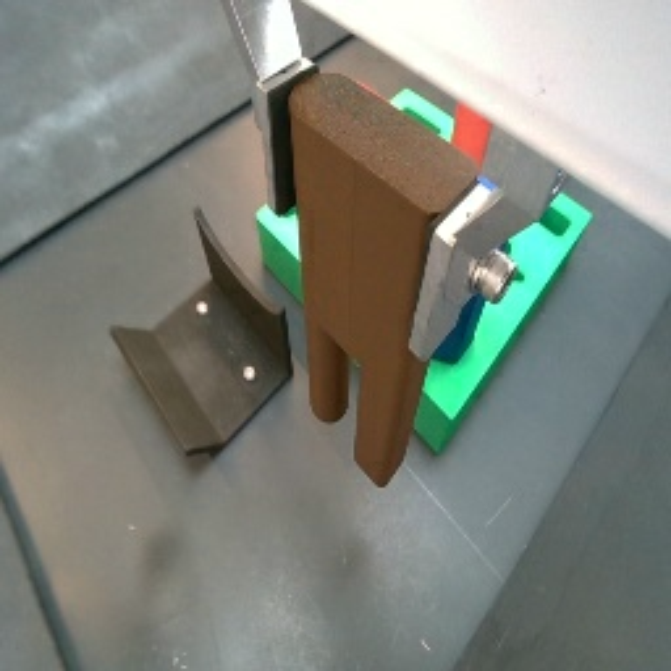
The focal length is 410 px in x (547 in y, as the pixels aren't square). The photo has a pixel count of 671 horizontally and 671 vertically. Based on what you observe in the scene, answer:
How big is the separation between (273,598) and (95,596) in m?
0.131

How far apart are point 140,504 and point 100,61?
38.5 cm

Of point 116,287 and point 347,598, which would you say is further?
point 116,287

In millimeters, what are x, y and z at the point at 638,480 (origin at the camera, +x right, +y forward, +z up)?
(219, 287, -76)

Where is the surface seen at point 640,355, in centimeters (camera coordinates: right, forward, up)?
(28.3, 36.8, -1.1)

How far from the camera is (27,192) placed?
0.439 meters

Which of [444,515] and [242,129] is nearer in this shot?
[444,515]

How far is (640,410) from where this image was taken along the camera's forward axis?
327mm

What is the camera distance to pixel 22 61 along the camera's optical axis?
17.00 inches

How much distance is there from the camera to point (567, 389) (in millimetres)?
367

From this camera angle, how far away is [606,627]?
0.771 feet

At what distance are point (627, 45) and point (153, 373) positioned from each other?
0.349m

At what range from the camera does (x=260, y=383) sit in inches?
14.35

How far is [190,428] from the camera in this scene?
325 mm

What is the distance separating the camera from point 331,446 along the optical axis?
1.136ft

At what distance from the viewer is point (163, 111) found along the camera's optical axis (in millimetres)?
503

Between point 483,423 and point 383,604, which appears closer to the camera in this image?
point 383,604

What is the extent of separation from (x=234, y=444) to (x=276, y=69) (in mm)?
256

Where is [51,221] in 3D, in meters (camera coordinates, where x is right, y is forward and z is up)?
(-0.307, 0.451, 0.097)

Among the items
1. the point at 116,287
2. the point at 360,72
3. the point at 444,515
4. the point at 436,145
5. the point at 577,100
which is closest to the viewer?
the point at 577,100

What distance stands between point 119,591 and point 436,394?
0.258 metres

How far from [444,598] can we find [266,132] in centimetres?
26.8

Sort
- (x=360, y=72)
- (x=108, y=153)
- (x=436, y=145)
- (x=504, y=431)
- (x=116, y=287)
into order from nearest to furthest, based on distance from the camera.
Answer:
(x=436, y=145)
(x=504, y=431)
(x=116, y=287)
(x=108, y=153)
(x=360, y=72)
